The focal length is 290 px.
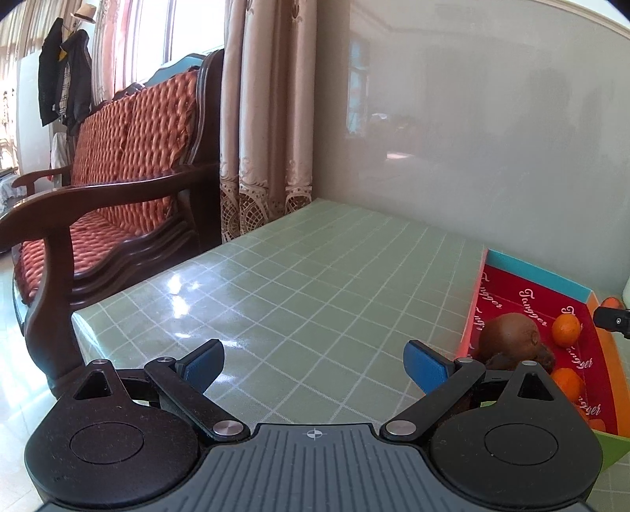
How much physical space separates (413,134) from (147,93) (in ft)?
2.795

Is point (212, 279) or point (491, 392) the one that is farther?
point (212, 279)

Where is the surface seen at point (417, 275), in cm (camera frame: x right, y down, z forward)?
(13.0, 0.4, 35.8)

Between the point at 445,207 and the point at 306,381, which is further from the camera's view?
the point at 445,207

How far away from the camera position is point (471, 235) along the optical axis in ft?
1.688

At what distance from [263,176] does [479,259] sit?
442 millimetres

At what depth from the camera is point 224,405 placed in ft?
0.599

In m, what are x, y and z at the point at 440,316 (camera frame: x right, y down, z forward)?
(0.132, 0.046, 0.287)

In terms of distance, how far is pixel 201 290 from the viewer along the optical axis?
0.987ft

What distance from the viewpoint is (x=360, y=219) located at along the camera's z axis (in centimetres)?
52.1

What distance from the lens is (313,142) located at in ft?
2.065

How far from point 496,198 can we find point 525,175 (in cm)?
7.5

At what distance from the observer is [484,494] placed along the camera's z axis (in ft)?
0.116

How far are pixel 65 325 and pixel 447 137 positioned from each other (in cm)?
83.0

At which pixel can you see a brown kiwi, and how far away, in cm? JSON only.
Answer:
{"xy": [508, 337], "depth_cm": 19.2}

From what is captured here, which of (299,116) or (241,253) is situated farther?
(299,116)

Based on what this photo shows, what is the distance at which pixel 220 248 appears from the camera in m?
0.383

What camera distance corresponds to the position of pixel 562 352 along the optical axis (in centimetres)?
22.7
